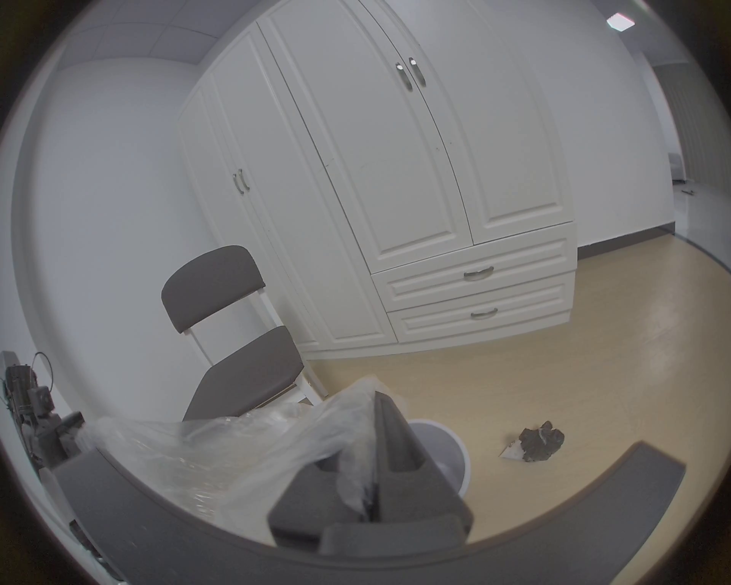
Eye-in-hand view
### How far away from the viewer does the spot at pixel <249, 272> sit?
Estimated at 65.0 centimeters.

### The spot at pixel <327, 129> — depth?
It's roughly 55.6 centimeters from the lens.

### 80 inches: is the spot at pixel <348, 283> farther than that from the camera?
nope

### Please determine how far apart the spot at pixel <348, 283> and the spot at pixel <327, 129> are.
I get 59.5 centimeters.

